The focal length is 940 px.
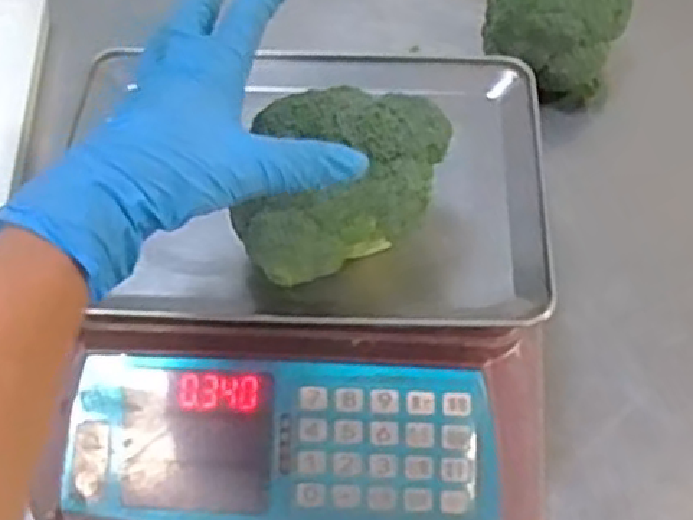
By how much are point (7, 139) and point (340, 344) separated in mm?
354

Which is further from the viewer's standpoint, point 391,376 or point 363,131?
point 391,376

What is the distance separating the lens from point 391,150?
0.53m

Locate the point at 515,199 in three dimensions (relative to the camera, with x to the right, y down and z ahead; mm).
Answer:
(109, -40, 622)

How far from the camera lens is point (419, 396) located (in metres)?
0.58

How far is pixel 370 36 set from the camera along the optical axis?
2.929ft

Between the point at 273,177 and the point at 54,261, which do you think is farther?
the point at 273,177

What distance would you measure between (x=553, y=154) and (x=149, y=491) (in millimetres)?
421

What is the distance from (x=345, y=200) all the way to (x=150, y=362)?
0.17 m

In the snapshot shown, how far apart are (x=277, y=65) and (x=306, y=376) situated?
0.25m

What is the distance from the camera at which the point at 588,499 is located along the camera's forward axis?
0.61 metres

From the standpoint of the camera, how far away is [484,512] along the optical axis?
0.58m

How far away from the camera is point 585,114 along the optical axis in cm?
81.1

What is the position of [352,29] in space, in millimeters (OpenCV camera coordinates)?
(5, -221, 907)

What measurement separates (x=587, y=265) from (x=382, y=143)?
0.878 ft

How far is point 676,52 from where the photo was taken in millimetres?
828

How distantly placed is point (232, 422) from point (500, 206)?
0.22 metres

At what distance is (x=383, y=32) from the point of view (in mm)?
892

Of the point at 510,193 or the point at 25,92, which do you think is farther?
the point at 25,92

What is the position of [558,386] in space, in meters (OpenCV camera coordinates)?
(0.146, 0.088, 0.660)

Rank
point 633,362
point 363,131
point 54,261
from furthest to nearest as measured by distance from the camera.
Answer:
point 633,362 → point 363,131 → point 54,261

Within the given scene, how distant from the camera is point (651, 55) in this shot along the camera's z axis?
83.1 cm

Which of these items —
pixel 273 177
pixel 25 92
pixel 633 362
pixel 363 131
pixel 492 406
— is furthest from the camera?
pixel 25 92
